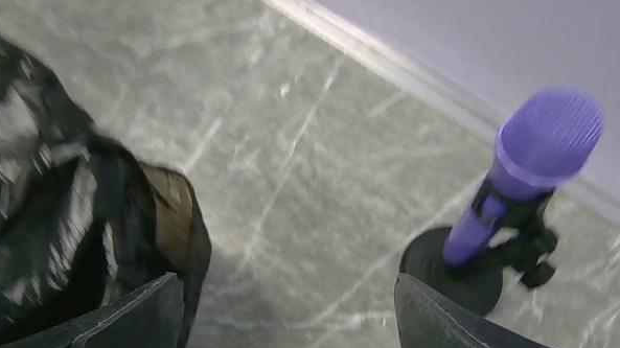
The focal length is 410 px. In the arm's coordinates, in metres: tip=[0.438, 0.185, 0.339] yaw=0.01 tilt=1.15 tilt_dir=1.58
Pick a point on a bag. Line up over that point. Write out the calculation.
Bag: at (32, 224)
Going straight down, the gripper lands at: (294, 325)
Error right in the picture ~ -0.121 m
Error up in the picture ~ 0.031 m
Picture right, in the arm's axes = (cos(yaw), sin(yaw)) = (cos(0.01), sin(0.01)) = (1.000, 0.010)
Picture up, in the arm's axes = (-sin(yaw), cos(yaw)) = (-0.010, 1.000)
Move = error right * picture right + error up * picture up = -0.121 * (1.000, 0.010) + 0.031 * (-0.010, 1.000) = (-0.121, 0.030) m
Target = tip + move = (0.438, 0.185) + (-0.121, 0.030) = (0.317, 0.215) m
Length of the move = sqrt((-0.121)**2 + 0.030**2) = 0.125 m
Already lined up (within 0.02 m)? 0.125 >= 0.02, so no
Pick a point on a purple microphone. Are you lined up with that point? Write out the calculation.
Purple microphone: at (540, 156)
Going straight down, the gripper lands at: (294, 325)
Error right in the picture ~ 0.133 m
Error up in the picture ~ 0.077 m
Picture right, in the arm's axes = (cos(yaw), sin(yaw)) = (cos(0.01), sin(0.01)) = (1.000, 0.010)
Picture up, in the arm's axes = (-sin(yaw), cos(yaw)) = (-0.010, 1.000)
Move = error right * picture right + error up * picture up = 0.133 * (1.000, 0.010) + 0.077 * (-0.010, 1.000) = (0.132, 0.078) m
Target = tip + move = (0.438, 0.185) + (0.132, 0.078) = (0.570, 0.263) m
Length of the move = sqrt(0.132**2 + 0.078**2) = 0.153 m
Lined up (within 0.02 m)? 0.153 >= 0.02, so no
